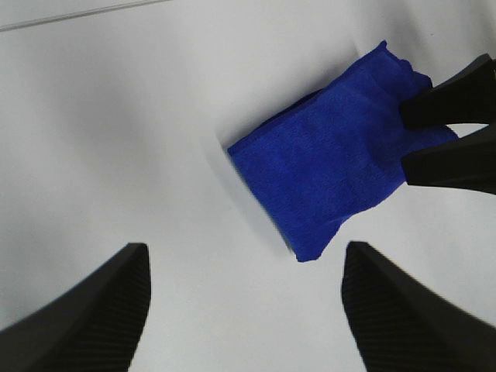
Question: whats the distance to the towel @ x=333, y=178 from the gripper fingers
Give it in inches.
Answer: 7.6 inches

